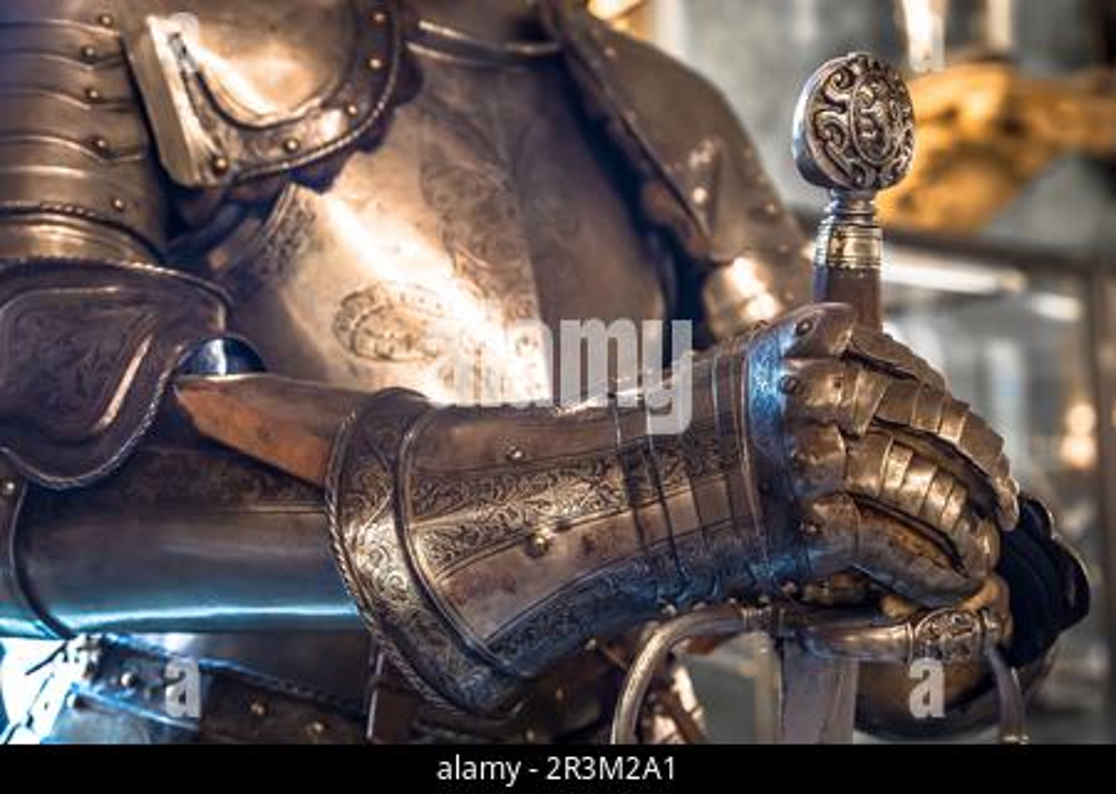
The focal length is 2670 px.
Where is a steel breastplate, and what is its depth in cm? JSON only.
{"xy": [435, 271], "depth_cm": 141.4}
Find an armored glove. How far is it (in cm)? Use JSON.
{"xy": [660, 504], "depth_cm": 113.2}
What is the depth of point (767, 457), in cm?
110.2
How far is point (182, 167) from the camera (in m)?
1.333
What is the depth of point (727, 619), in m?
1.161
